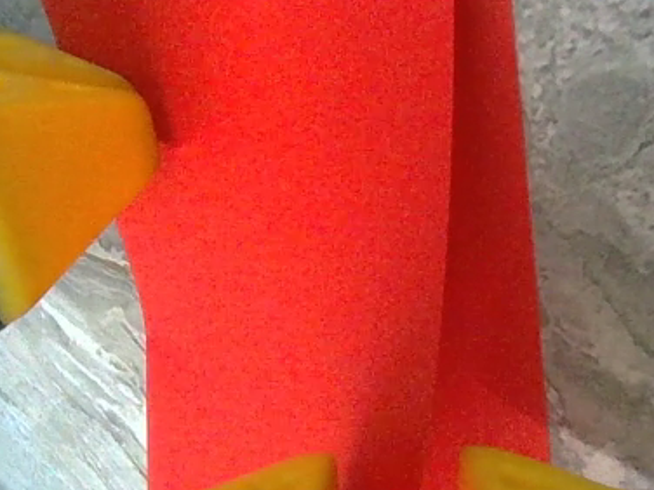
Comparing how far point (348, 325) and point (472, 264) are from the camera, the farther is point (348, 325).
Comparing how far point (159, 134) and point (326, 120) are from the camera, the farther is point (159, 134).
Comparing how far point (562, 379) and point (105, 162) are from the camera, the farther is point (105, 162).
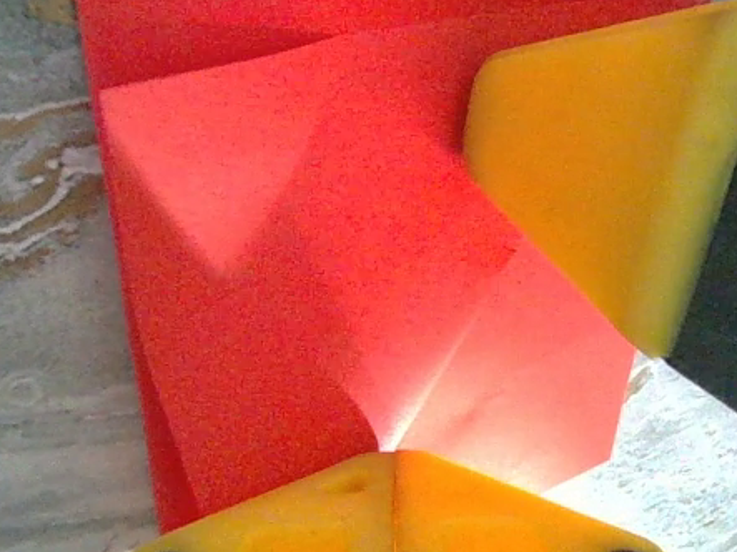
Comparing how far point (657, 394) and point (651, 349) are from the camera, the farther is point (657, 394).
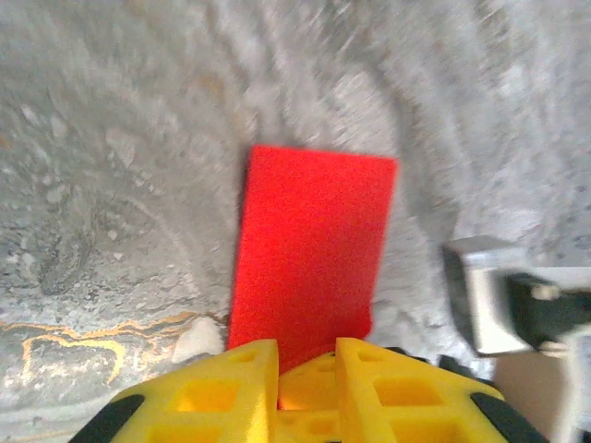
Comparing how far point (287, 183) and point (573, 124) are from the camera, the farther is point (573, 124).
